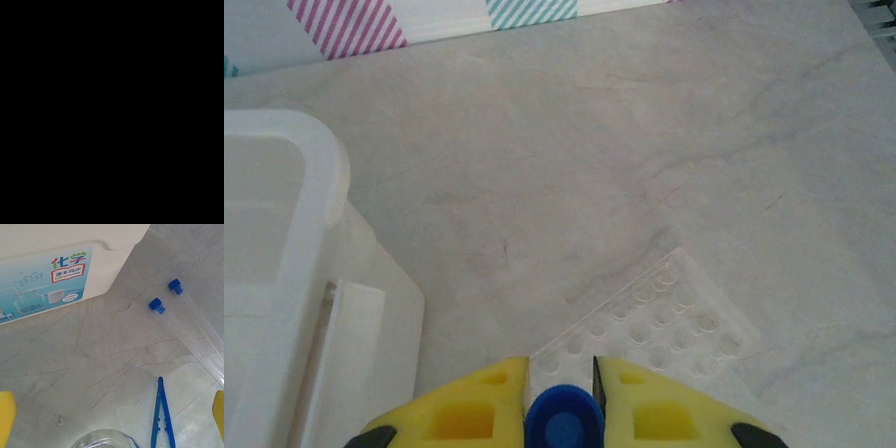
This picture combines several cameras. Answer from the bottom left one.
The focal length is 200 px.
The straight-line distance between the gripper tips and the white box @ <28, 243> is 10.1 centimetres.
